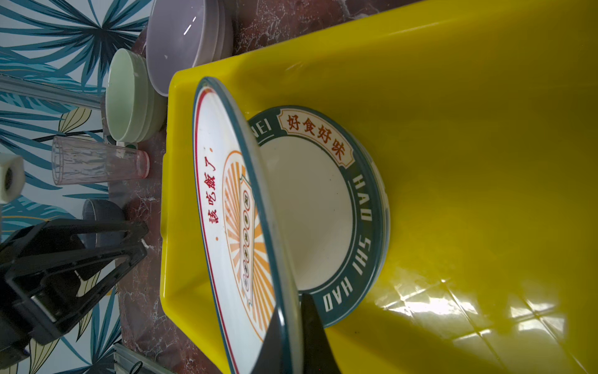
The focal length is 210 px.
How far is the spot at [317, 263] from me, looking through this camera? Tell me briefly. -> I'd say 190mm.
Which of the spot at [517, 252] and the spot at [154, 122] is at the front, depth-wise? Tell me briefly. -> That's the spot at [517, 252].
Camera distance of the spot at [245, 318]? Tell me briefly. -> Close to 159mm.
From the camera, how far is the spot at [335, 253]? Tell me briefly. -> Depth: 180mm.
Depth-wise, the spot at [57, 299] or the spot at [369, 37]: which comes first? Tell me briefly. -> That's the spot at [369, 37].
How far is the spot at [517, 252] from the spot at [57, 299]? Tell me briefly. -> I get 353mm.
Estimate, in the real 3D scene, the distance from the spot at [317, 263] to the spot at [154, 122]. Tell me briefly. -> approx 383mm
